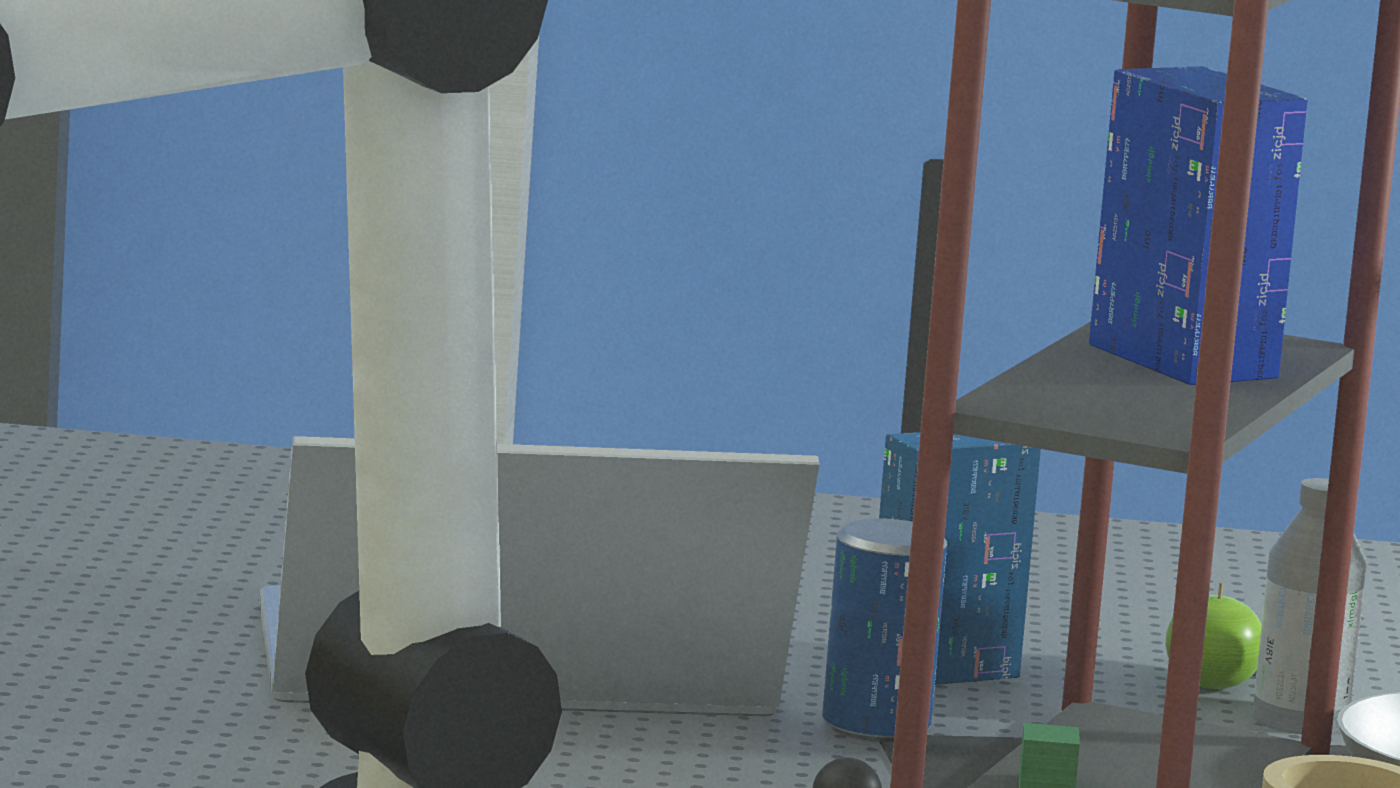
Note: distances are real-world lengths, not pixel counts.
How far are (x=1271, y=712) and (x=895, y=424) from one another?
7.787 feet

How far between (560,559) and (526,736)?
10.68 inches

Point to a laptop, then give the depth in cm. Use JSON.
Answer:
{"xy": [592, 570], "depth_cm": 281.8}

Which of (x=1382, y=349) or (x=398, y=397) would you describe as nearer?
(x=398, y=397)

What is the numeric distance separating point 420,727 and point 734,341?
2.699m

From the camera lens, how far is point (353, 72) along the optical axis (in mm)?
2456

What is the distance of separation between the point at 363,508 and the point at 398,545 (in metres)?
0.030

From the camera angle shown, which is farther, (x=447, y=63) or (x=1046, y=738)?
(x=1046, y=738)

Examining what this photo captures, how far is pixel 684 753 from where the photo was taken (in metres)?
2.820

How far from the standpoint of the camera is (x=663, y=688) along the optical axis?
9.449 feet

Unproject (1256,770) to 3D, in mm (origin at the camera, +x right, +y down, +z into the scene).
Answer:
(327, 221, 2823)

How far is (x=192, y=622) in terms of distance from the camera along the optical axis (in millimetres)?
3003

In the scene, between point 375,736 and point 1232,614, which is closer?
point 375,736

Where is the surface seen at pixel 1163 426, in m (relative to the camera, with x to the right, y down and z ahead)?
(0.251, 0.018, 2.597)

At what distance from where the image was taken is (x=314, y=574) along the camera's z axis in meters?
2.802

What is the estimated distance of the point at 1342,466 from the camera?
283.1cm

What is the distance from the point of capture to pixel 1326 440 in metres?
5.576

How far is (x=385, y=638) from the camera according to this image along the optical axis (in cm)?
253.8

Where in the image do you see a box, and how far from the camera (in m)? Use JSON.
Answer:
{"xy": [1178, 217], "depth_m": 2.693}
